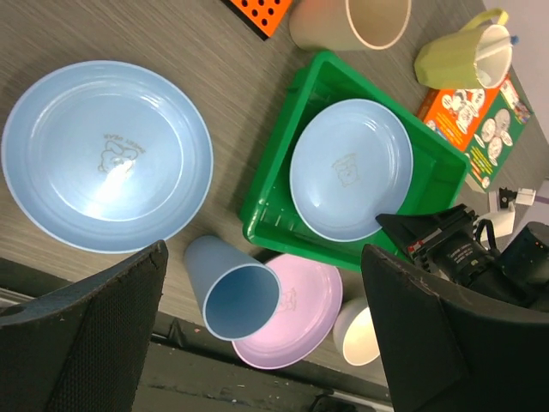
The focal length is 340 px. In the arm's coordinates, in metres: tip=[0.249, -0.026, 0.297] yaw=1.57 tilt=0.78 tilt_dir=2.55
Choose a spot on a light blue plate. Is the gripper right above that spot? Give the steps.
Light blue plate: at (107, 156)
Spot straight below the gripper: (150, 170)
Offset right in the picture ≈ -0.044 m
Offset up in the picture ≈ 0.018 m
Picture right, in the arm's axes = (cos(yaw), sin(yaw)) = (cos(1.57), sin(1.57)) = (0.001, 1.000)
Picture up, in the arm's axes = (-sin(yaw), cos(yaw)) = (-1.000, 0.001)
Move = offset right × picture right + offset up × picture up = -0.044 × (0.001, 1.000) + 0.018 × (-1.000, 0.001) = (-0.018, -0.044) m
Target = tip + move = (0.249, -0.026) + (-0.018, -0.044) = (0.231, -0.070) m
Distance to move = √((-0.018)² + (-0.044)²) = 0.048 m
Lined up (within 0.02 m)? 0.048 ≥ 0.02, so no
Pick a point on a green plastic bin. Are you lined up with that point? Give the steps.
Green plastic bin: at (273, 223)
Spot straight below the gripper: (150, 170)
Offset right in the picture ≈ 0.160 m
Offset up in the picture ≈ -0.087 m
Picture right, in the arm's axes = (cos(yaw), sin(yaw)) = (cos(1.57), sin(1.57)) = (0.001, 1.000)
Picture up, in the arm's axes = (-sin(yaw), cos(yaw)) = (-1.000, 0.001)
Move = offset right × picture right + offset up × picture up = 0.160 × (0.001, 1.000) + (-0.087) × (-1.000, 0.001) = (0.087, 0.160) m
Target = tip + move = (0.249, -0.026) + (0.087, 0.160) = (0.336, 0.134) m
Distance to move = √(0.087² + 0.160²) = 0.182 m
Lined up (within 0.02 m)? 0.182 ≥ 0.02, so no
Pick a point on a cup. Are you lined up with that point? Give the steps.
Cup: at (237, 291)
Spot straight below the gripper: (150, 170)
Offset right in the picture ≈ 0.078 m
Offset up in the picture ≈ -0.146 m
Picture right, in the arm's axes = (cos(yaw), sin(yaw)) = (cos(1.57), sin(1.57)) = (0.001, 1.000)
Picture up, in the arm's axes = (-sin(yaw), cos(yaw)) = (-1.000, 0.001)
Move = offset right × picture right + offset up × picture up = 0.078 × (0.001, 1.000) + (-0.146) × (-1.000, 0.001) = (0.146, 0.078) m
Target = tip + move = (0.249, -0.026) + (0.146, 0.078) = (0.395, 0.052) m
Distance to move = √(0.146² + 0.078²) = 0.166 m
Lined up (within 0.02 m)? 0.166 ≥ 0.02, so no
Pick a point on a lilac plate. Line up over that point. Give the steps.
Lilac plate: at (307, 311)
Spot straight below the gripper: (150, 170)
Offset right in the picture ≈ 0.228 m
Offset up in the picture ≈ -0.251 m
Picture right, in the arm's axes = (cos(yaw), sin(yaw)) = (cos(1.57), sin(1.57)) = (0.001, 1.000)
Picture up, in the arm's axes = (-sin(yaw), cos(yaw)) = (-1.000, 0.001)
Move = offset right × picture right + offset up × picture up = 0.228 × (0.001, 1.000) + (-0.251) × (-1.000, 0.001) = (0.251, 0.228) m
Target = tip + move = (0.249, -0.026) + (0.251, 0.228) = (0.500, 0.202) m
Distance to move = √(0.251² + 0.228²) = 0.339 m
Lined up before the move (within 0.02 m)? 0.339 ≥ 0.02, so no
